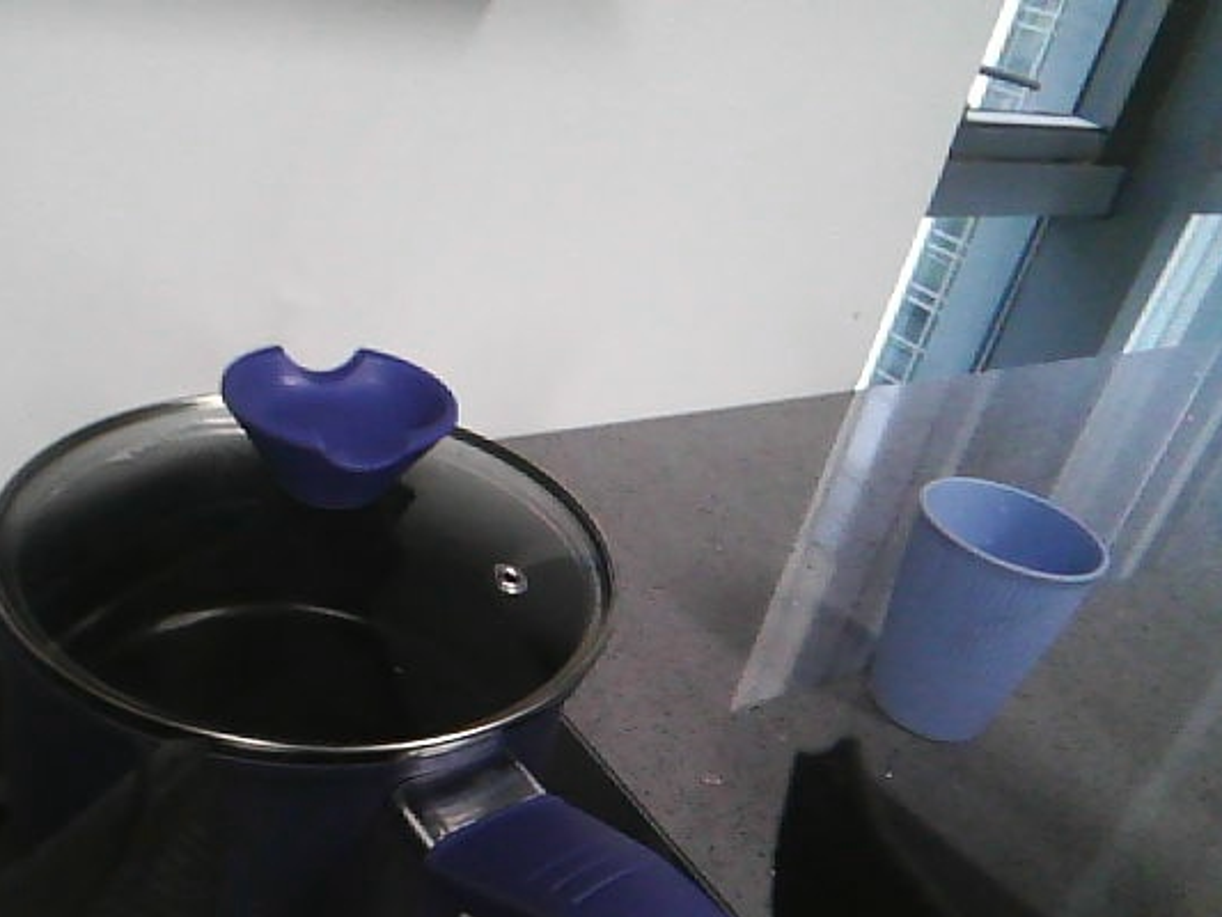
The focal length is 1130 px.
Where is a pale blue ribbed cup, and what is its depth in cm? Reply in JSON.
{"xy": [996, 574], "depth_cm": 46.4}
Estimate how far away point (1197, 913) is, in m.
0.464
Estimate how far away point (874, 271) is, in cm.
81.3
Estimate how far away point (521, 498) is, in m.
0.349
